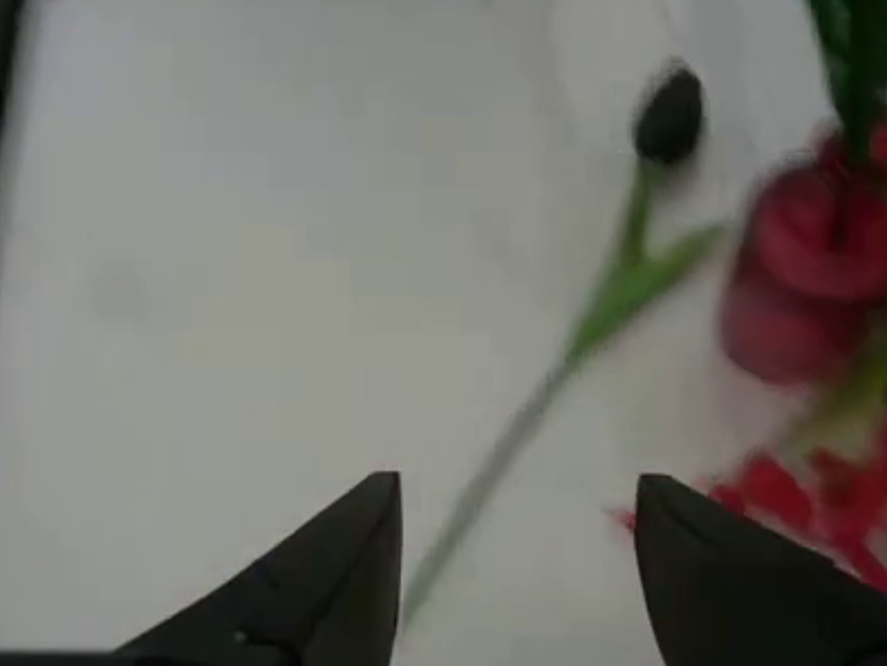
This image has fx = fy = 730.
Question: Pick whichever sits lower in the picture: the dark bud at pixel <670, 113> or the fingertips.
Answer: In the picture, the fingertips appear lower than the dark bud at pixel <670, 113>.

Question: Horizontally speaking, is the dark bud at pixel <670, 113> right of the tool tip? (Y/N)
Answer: Y.

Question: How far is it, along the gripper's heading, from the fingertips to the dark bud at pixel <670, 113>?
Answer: Still 0.268 metres.

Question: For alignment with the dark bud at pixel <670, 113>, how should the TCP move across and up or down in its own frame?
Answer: It's 0.088 metres to the right and 0.059 metres up.

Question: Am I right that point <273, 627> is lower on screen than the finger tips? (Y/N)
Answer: Y.

